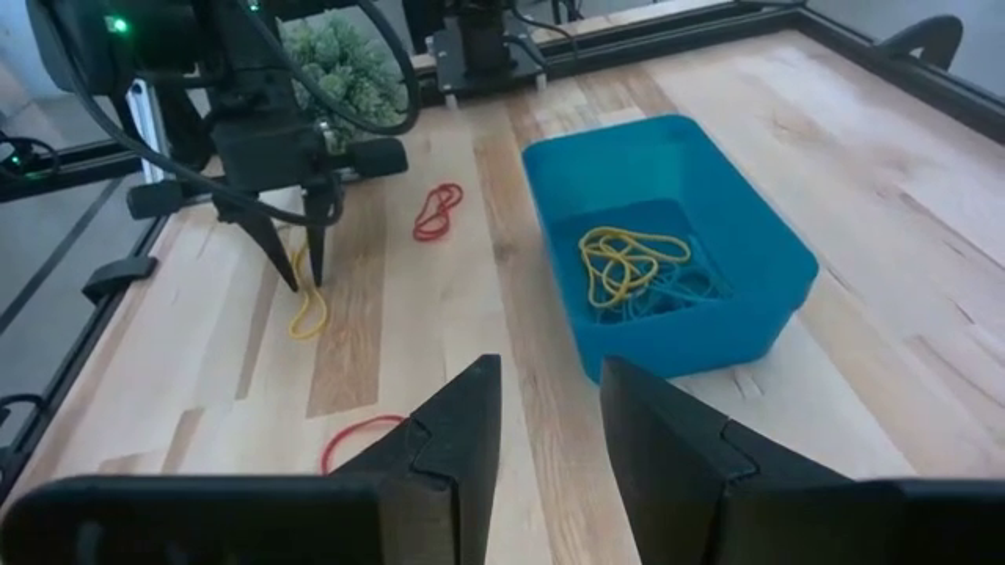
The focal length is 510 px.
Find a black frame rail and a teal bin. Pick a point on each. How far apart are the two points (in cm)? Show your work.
Black frame rail: pixel (713, 29), depth ~ 60.1 cm
Teal bin: pixel (639, 174), depth ~ 39.7 cm
Offset across the image ~ 26.0 cm
Depth offset = 60.1 - 39.7 = 20.4 cm
Total distance = sqrt(offset across the image**2 + depth offset**2) = sqrt(26.0**2 + 20.4**2) = 33.0 cm
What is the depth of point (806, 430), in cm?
26.1
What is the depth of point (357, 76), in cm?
43.2
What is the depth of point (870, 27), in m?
0.529
